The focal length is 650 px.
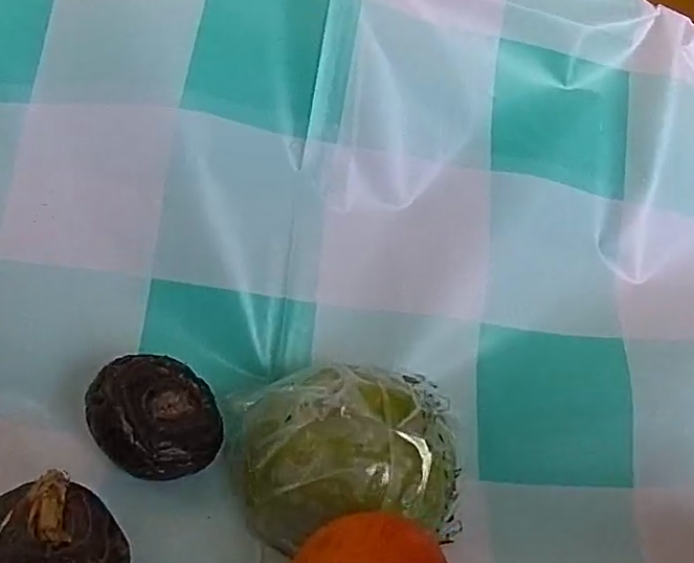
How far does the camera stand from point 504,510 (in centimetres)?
19.1

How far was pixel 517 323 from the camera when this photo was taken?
8.90 inches

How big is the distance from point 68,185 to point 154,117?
1.46 inches

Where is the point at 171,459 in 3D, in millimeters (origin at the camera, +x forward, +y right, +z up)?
(169, -49, -48)

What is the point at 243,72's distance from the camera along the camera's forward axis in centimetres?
21.6

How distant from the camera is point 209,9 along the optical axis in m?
0.21

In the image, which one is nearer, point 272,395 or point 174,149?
point 272,395

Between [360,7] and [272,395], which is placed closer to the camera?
[272,395]

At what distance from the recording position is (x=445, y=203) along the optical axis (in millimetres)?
232

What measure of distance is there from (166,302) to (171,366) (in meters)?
0.03

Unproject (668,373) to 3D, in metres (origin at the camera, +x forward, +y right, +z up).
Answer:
(0.219, 0.120, -0.029)

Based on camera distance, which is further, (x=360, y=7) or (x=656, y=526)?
(x=360, y=7)

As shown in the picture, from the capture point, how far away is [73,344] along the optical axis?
0.646 ft

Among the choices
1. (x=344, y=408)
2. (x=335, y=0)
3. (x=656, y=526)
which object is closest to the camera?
(x=344, y=408)

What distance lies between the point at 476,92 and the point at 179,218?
11.8 cm

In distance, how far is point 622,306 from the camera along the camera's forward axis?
0.23 meters

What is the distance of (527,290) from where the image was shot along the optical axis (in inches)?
9.03

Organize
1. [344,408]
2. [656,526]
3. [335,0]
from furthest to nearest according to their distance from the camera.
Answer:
[335,0]
[656,526]
[344,408]

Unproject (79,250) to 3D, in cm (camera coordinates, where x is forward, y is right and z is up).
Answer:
(20.6, -8.9, 1.4)

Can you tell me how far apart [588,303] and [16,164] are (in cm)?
21.3

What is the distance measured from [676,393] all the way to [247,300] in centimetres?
15.8

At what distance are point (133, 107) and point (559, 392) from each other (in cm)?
17.7

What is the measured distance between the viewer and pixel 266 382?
0.681 feet
